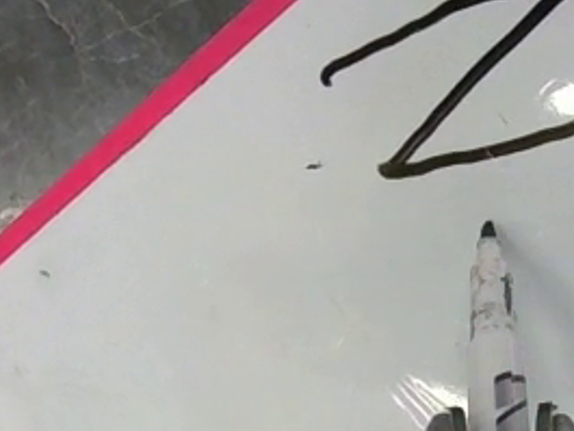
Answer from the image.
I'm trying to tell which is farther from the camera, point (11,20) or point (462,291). point (11,20)
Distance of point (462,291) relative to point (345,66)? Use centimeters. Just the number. 5.3
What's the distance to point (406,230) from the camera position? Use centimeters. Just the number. 20.3
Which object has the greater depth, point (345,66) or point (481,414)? point (345,66)
